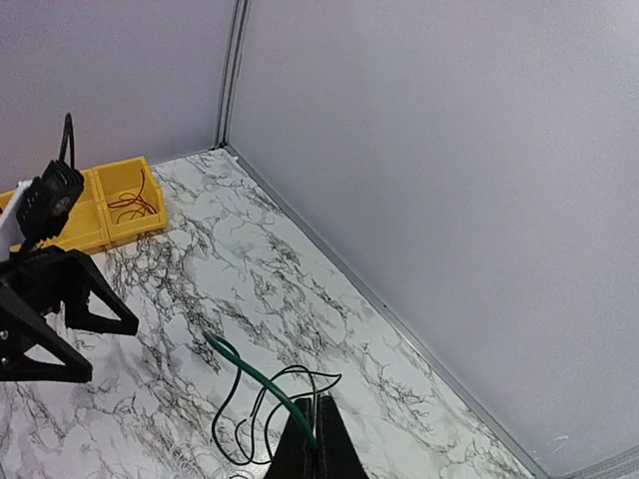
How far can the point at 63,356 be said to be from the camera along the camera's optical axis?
16.1 centimetres

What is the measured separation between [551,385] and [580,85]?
0.450 m

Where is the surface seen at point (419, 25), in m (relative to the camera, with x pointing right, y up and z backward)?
(0.163, 0.317, -0.433)

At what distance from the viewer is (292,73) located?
672mm

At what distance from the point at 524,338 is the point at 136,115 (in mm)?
939

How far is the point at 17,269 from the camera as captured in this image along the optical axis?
0.180m

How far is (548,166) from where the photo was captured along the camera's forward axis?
0.367m

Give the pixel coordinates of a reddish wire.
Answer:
[148, 207]

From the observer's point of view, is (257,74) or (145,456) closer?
(145,456)

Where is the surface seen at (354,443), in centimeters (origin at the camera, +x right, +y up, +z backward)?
(6.6, -31.3, -45.5)

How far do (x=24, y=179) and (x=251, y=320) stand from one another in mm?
649

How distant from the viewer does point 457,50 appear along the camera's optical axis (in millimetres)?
406

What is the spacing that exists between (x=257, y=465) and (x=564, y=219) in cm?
53.2

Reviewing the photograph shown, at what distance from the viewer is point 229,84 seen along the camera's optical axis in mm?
843

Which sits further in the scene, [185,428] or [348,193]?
[348,193]

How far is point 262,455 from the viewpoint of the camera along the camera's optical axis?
412mm

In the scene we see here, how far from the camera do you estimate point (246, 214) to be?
2.463ft

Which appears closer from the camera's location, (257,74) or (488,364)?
(488,364)
